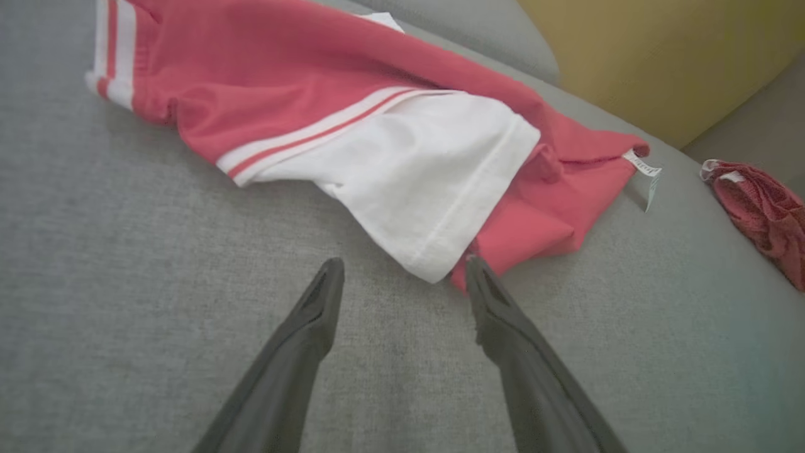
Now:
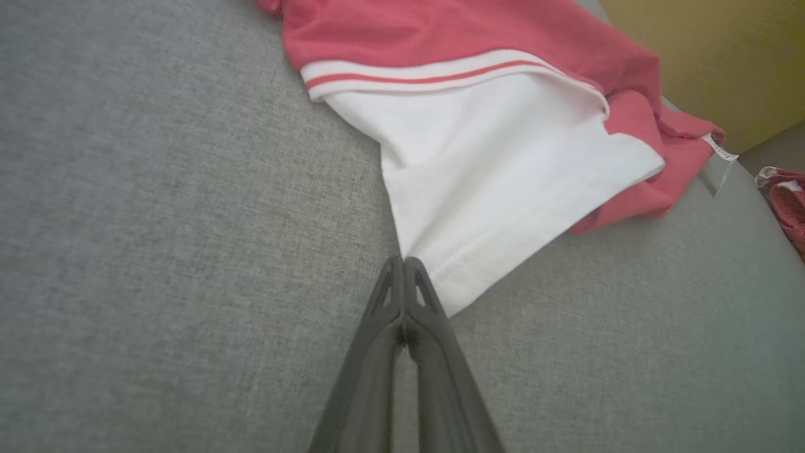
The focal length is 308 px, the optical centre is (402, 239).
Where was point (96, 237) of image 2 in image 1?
out of view
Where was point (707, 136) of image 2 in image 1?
[628, 152]
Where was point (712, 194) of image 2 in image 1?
[642, 209]
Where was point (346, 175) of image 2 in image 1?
[196, 301]
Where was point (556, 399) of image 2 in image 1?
out of view
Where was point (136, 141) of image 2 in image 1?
out of view
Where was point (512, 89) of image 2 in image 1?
[374, 174]
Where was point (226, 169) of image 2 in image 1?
[60, 325]
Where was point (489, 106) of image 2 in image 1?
[350, 197]
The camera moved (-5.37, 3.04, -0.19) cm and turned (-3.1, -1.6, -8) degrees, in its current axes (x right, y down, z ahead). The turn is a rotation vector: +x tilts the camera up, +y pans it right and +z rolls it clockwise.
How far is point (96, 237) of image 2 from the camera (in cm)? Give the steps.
In image 1: out of view, so can't triangulate
Depth ≈ 8.0 cm
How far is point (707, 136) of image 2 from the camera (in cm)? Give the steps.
In image 1: (628, 152)
Lens distortion: too large to triangulate
Depth ≈ 26.1 cm
